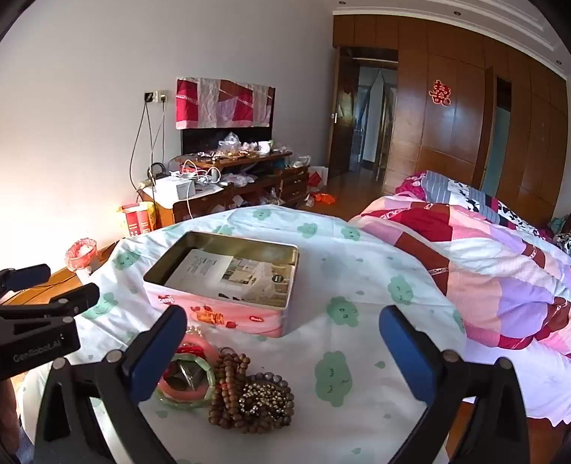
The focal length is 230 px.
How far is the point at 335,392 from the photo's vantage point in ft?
0.63

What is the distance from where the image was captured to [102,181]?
106.7 centimetres

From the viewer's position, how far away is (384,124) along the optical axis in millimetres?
4055

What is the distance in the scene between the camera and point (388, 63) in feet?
8.17

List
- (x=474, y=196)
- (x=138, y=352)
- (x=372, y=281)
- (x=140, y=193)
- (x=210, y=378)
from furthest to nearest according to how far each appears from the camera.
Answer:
(x=140, y=193) > (x=474, y=196) > (x=372, y=281) > (x=210, y=378) > (x=138, y=352)

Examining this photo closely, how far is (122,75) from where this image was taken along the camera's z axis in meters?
0.89

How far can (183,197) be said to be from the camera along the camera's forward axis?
111.8 centimetres

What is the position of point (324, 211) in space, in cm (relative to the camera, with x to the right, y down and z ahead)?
(37.2, -19.7, 220.1)

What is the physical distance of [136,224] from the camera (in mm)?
1162

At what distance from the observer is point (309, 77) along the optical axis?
2274 mm

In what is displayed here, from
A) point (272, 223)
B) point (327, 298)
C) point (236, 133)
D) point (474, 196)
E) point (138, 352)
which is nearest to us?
point (138, 352)

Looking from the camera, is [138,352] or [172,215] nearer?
[138,352]

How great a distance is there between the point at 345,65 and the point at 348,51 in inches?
11.62

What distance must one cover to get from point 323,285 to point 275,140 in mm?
2115

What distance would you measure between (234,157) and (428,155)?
2.37m

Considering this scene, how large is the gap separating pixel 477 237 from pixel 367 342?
0.62 metres

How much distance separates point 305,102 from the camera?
2.36 metres

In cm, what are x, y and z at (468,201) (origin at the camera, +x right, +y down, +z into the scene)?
(98.4, -17.4, 94.2)

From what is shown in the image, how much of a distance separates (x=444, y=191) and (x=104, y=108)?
79.15 inches

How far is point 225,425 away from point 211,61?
1942mm

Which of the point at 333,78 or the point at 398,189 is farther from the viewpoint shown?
the point at 333,78

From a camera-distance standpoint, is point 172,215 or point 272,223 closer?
point 272,223

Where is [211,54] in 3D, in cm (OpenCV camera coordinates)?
(-54.7, -135.0, 128.5)
